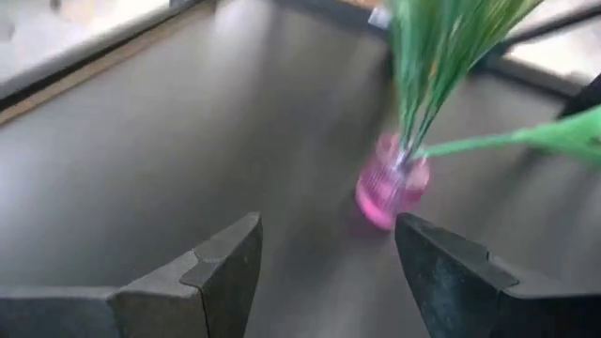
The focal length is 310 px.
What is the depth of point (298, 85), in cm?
44.1
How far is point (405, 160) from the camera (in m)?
0.262
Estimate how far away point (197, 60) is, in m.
0.441
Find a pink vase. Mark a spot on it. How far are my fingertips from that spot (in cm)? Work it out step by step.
Where the fingertips would meet: at (331, 225), depth ~ 11.0 cm
Pink vase: at (391, 183), depth ~ 26.9 cm
Ahead = object depth - fingertip depth = 26.9 - 11.0 = 15.9 cm
Right of the fingertips ~ 6.7 cm
Down from the fingertips ~ -0.9 cm
Total distance = sqrt(ahead**2 + right**2 + down**2) = sqrt(15.9**2 + 6.7**2 + (-0.9)**2) = 17.3 cm
